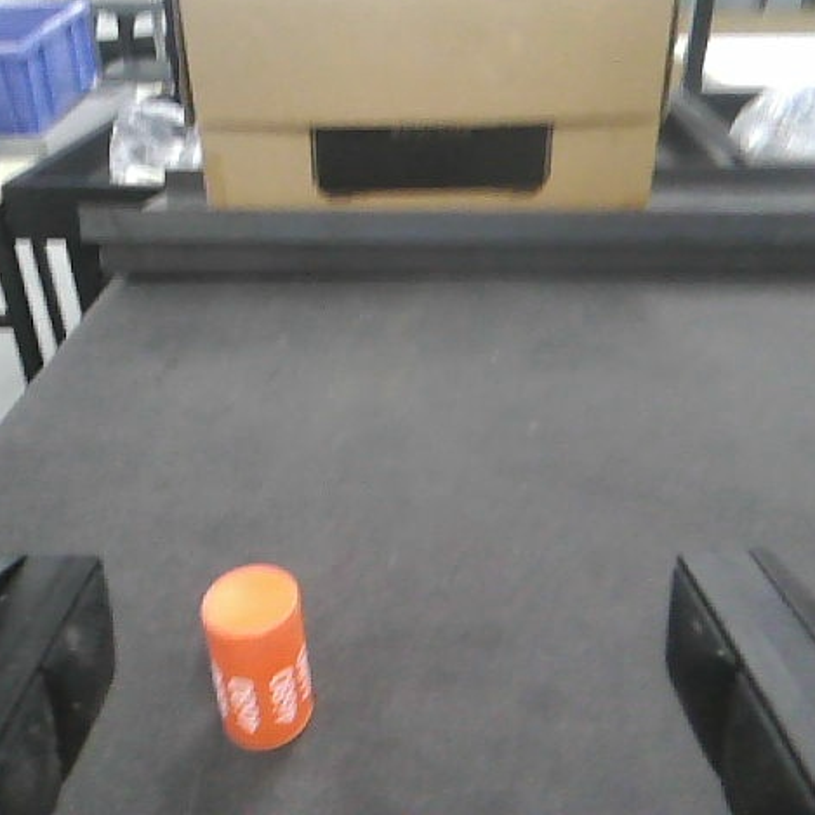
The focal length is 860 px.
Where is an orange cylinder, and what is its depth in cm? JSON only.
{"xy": [258, 657], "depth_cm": 39.5}
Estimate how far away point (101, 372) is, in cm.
75.5
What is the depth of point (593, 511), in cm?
57.8
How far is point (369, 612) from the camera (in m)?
0.503
